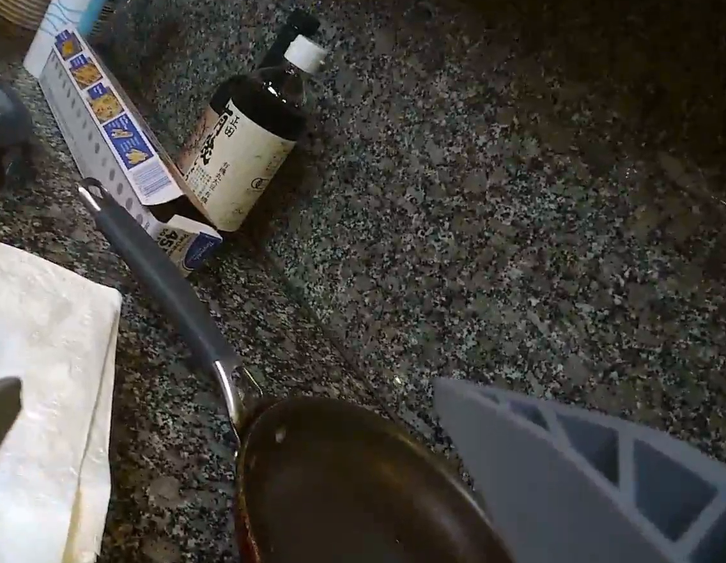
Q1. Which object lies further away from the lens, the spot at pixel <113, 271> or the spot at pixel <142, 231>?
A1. The spot at pixel <113, 271>.

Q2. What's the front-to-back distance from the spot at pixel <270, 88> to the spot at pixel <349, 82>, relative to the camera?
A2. Around 78 mm.

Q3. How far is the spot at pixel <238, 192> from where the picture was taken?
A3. Around 520 mm.

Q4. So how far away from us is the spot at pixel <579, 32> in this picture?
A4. Around 463 mm.

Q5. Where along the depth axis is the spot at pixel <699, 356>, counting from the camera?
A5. Around 412 mm.

